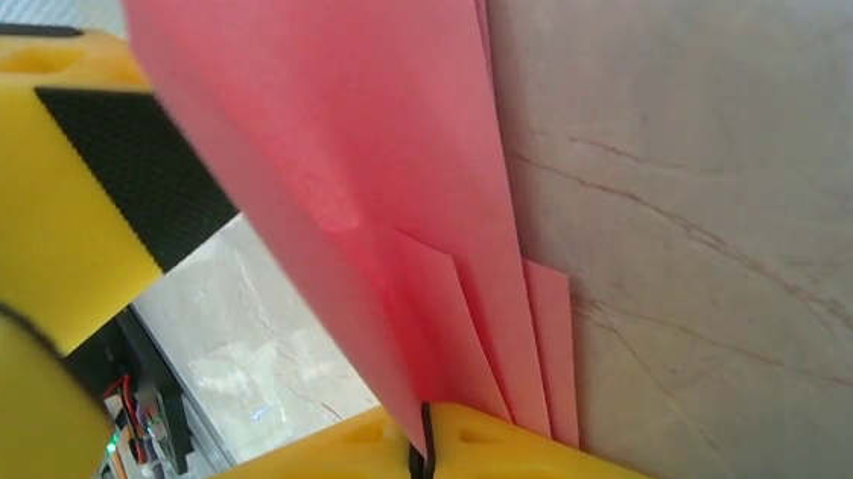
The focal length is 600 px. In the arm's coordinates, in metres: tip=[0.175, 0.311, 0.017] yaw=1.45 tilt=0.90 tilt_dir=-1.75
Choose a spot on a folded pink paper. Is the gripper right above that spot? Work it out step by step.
Folded pink paper: at (313, 70)
Going straight down, the gripper lands at: (463, 407)
Gap right in the image ≈ -0.014 m
Gap up in the image ≈ 0.055 m
Image right, in the arm's axes = (cos(yaw), sin(yaw)) = (cos(1.45), sin(1.45)) = (0.121, 0.993)
Image up, in the arm's axes = (-sin(yaw), cos(yaw)) = (-0.993, 0.121)
Move = gap right * image right + gap up * image up = -0.014 * (0.121, 0.993) + 0.055 * (-0.993, 0.121) = (-0.056, -0.007) m
New position = tip + move = (0.175, 0.311) + (-0.056, -0.007) = (0.119, 0.304) m
Distance to move = sqrt((-0.056)^2 + (-0.007)^2) = 0.056 m
Lined up (within 0.02 m)? 0.056 >= 0.02, so no
